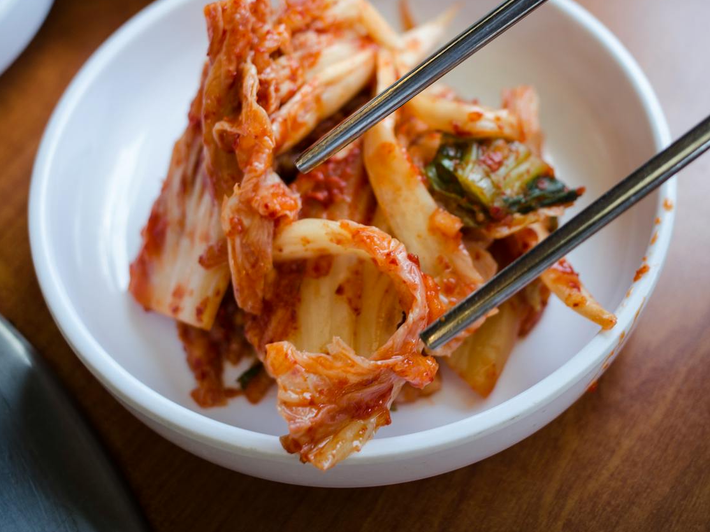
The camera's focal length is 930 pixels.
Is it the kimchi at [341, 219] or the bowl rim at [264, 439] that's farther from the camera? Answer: the kimchi
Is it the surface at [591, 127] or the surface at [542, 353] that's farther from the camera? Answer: the surface at [591, 127]
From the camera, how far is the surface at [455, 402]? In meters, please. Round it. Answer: approximately 0.16 m
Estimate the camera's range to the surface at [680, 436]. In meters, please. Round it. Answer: approximately 0.16 m
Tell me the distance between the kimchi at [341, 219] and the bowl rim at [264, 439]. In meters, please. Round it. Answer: approximately 0.04 m
